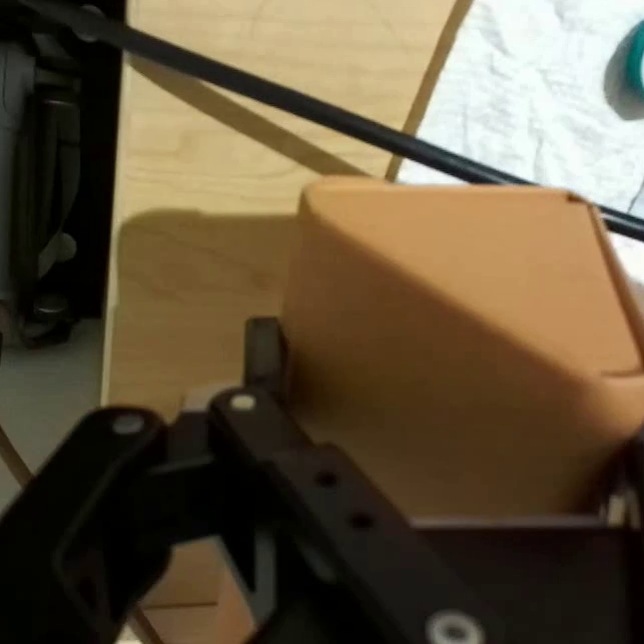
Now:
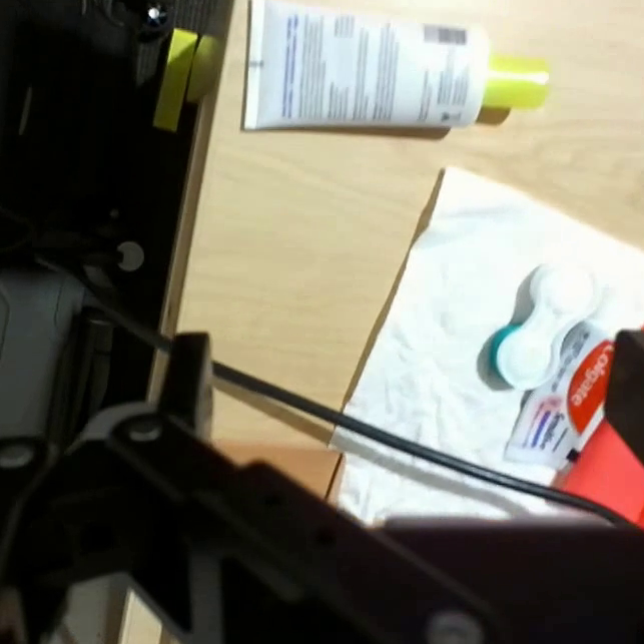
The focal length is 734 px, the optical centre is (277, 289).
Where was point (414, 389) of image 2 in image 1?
[506, 120]
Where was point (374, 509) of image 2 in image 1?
hidden
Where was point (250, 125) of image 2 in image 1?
out of view
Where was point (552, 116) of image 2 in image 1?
out of view
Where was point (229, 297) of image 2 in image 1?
out of view
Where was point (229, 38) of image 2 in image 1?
out of view
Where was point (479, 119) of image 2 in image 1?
out of view
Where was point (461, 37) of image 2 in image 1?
out of view
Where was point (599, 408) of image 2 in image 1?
out of view
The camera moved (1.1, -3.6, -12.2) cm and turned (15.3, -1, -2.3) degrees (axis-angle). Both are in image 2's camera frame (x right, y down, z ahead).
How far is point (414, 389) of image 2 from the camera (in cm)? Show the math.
Match in image 1: (506, 120)
Lens distortion: small
Corrected for the turn = (506, 120) rotated by (-15.3, 1, 2.3) degrees = (517, 328)
Disparity in x = 517 - 414 = 103 px
Pixels from centre = 517 - 277 = 240 px
Depth = (focal length · move right - pixels from centre · move ahead) / disparity = (734 · 1.1 - 240 · (-12.2)) / 103 = (807.4 - (-2928)) / 103 = 3735.4 / 103 = 36.3 cm
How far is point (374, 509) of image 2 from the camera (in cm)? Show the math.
Match in image 1: hidden, so can't triangulate
Estimated depth ≈ 36.8 cm
